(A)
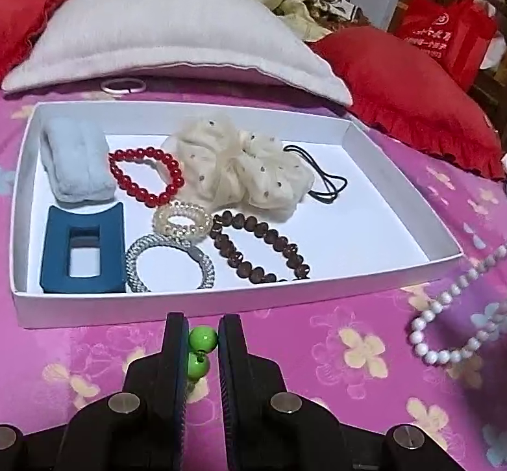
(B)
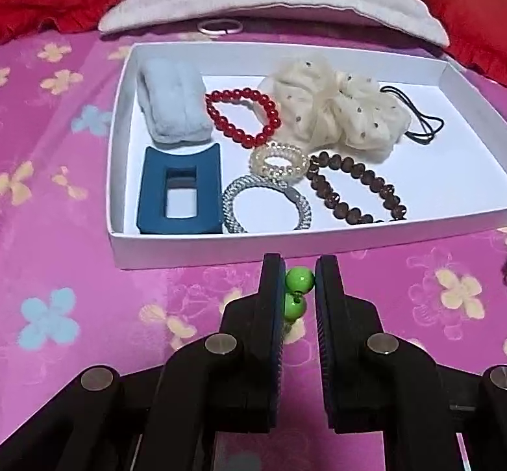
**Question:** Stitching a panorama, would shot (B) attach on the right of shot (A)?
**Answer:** no

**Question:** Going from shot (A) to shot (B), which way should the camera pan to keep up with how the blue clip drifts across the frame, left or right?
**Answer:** right

